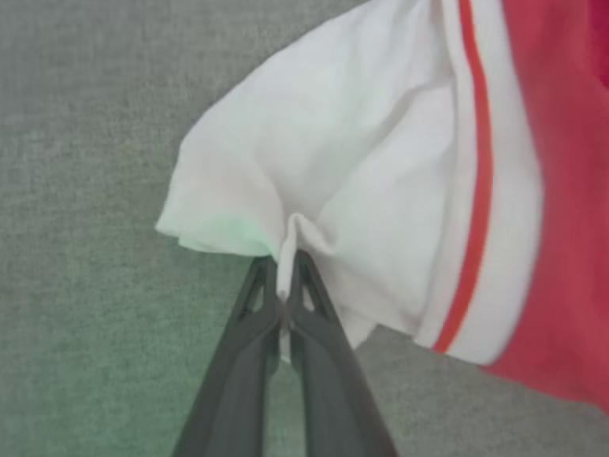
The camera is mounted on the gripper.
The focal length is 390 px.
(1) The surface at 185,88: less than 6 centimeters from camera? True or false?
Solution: false
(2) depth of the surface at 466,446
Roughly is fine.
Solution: 14 centimeters
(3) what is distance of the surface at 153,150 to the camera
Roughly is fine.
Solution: 13 centimeters
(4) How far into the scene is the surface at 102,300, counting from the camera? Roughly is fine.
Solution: 13 centimeters
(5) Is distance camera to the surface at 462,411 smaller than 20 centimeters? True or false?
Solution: true
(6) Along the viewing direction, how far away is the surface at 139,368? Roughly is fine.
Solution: 13 centimeters
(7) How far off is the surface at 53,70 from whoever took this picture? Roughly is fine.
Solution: 13 centimeters
